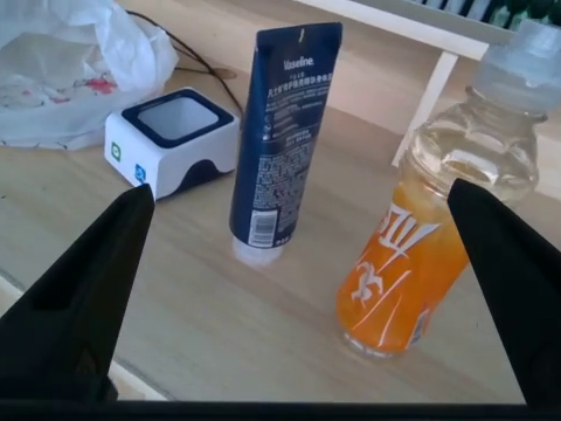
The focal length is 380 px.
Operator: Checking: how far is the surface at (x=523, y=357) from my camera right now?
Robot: Roughly 8.7 centimeters.
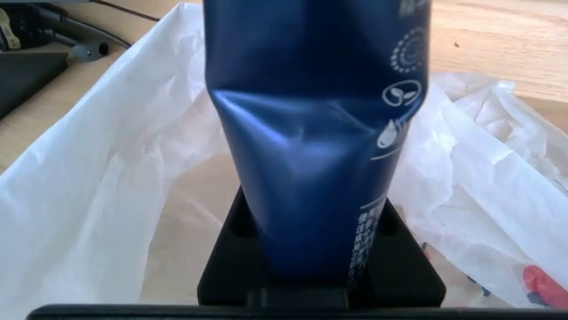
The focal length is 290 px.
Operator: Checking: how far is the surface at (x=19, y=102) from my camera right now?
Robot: Roughly 31.8 centimeters.
